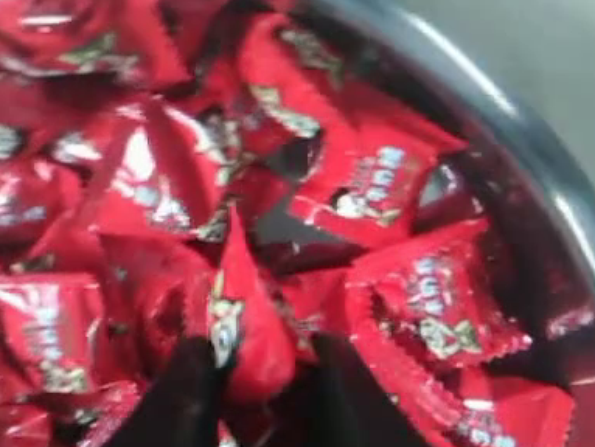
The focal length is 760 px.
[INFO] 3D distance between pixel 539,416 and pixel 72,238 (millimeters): 110
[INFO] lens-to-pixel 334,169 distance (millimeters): 153
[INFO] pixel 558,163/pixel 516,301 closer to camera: pixel 558,163
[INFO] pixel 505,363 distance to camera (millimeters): 180
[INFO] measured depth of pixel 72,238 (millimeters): 170
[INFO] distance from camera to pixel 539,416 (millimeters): 172
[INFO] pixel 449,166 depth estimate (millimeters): 156
